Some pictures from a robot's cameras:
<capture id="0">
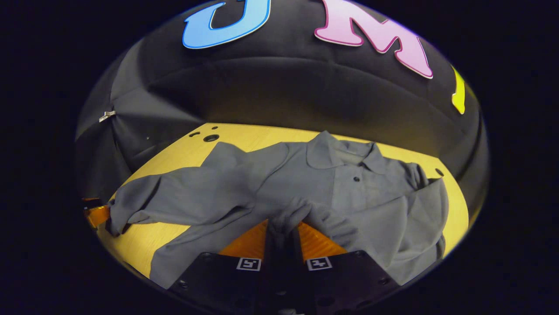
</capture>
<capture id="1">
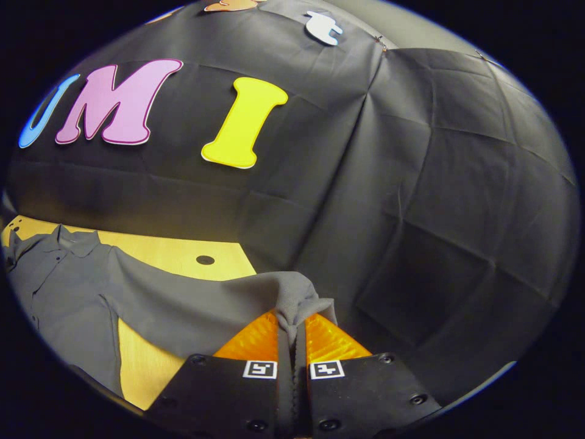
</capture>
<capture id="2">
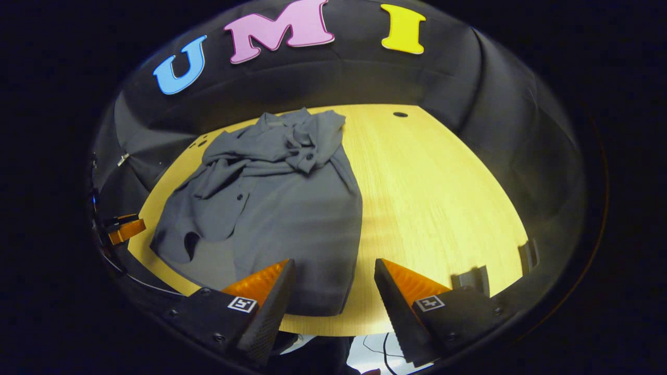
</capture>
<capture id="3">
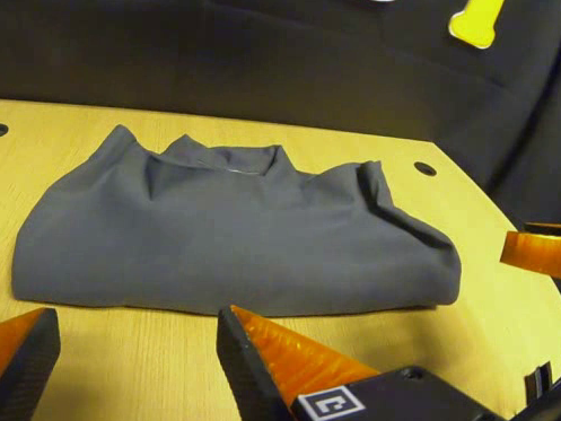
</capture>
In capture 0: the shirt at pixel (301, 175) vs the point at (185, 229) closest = point at (185, 229)
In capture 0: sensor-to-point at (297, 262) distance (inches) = 2.6
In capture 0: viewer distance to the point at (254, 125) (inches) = 17.9
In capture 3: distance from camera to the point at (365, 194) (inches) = 21.2
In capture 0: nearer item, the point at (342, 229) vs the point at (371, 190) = point at (342, 229)
